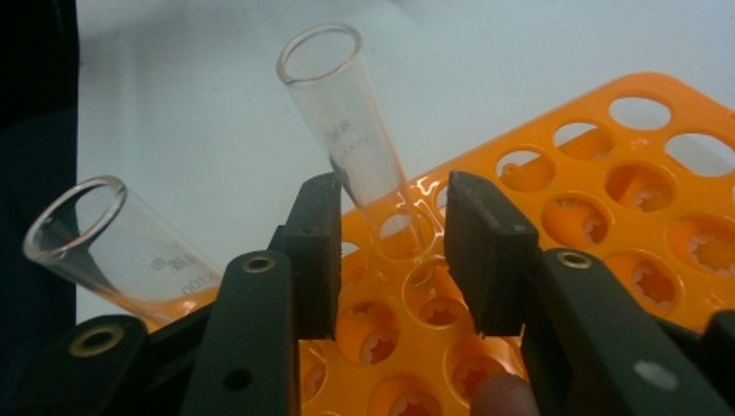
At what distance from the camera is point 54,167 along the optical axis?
0.327 meters

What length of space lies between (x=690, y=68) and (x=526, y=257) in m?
0.196

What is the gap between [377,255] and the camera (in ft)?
0.377

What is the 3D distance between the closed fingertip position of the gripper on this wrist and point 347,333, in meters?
0.033

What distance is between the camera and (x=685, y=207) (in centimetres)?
10.3

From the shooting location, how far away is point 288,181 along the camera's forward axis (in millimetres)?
203

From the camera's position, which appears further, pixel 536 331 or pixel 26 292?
pixel 26 292

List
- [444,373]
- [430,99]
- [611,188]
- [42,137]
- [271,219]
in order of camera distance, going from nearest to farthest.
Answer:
[444,373] < [611,188] < [271,219] < [430,99] < [42,137]

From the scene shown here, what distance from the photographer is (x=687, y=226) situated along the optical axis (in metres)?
0.102

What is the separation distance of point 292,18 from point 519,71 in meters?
0.179

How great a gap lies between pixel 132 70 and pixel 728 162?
38.0cm

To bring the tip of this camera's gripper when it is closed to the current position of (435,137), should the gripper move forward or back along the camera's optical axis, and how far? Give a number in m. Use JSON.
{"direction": "forward", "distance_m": 0.086}

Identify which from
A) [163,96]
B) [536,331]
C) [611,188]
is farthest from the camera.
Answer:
[163,96]

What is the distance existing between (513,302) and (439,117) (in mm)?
148

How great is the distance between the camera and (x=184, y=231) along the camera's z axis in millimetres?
199

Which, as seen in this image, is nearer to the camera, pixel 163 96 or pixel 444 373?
pixel 444 373

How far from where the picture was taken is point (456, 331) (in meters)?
0.098

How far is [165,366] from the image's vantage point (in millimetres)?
63

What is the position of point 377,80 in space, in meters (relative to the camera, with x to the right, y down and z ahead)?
(0.006, -0.079, 0.233)

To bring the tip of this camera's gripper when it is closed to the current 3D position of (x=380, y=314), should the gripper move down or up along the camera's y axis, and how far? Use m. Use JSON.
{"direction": "down", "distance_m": 0.024}

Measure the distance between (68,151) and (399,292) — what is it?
1.196ft

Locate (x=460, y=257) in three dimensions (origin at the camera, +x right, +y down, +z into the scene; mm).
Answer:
(22, 12, 87)

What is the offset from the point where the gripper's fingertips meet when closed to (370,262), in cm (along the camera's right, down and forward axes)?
(-0.8, 1.0, 0.2)

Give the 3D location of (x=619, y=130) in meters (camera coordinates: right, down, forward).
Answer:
(0.082, -0.025, 0.121)

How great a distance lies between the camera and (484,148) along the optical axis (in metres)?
0.129

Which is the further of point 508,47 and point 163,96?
point 163,96

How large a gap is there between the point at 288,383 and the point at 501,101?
0.634 ft
